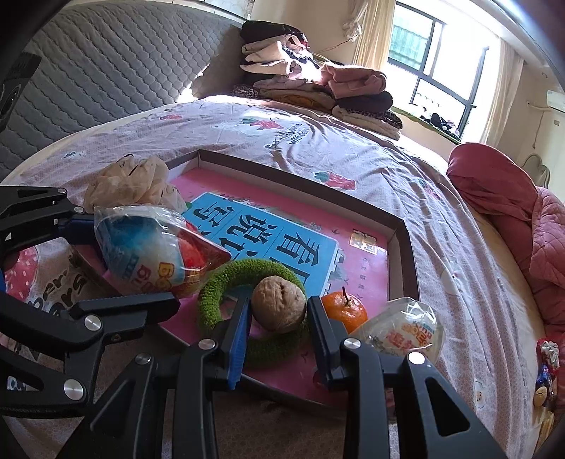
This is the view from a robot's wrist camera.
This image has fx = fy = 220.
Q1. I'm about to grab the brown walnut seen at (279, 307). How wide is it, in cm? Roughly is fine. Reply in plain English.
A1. From the image, the width of the brown walnut seen at (279, 307) is estimated at 3 centimeters.

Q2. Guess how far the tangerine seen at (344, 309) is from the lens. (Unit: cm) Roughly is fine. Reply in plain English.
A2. Measured from the camera, the tangerine seen at (344, 309) is 12 centimeters away.

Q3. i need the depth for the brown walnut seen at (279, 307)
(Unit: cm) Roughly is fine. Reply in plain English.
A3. In this image, the depth of the brown walnut seen at (279, 307) is roughly 11 centimeters.

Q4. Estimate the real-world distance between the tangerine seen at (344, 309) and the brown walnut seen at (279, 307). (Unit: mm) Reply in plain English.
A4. In the real scene, the tangerine seen at (344, 309) and the brown walnut seen at (279, 307) are separated by 44 millimeters, point to point.

